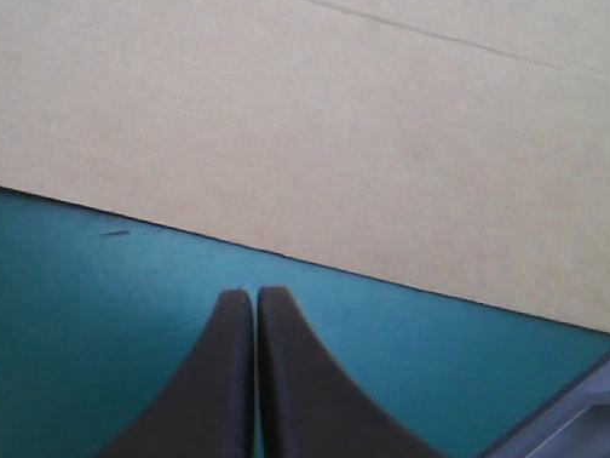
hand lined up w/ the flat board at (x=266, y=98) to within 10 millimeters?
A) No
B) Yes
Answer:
A) No
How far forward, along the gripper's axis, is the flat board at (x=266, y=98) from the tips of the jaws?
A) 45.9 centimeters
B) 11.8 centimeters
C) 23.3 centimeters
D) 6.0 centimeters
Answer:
B) 11.8 centimeters
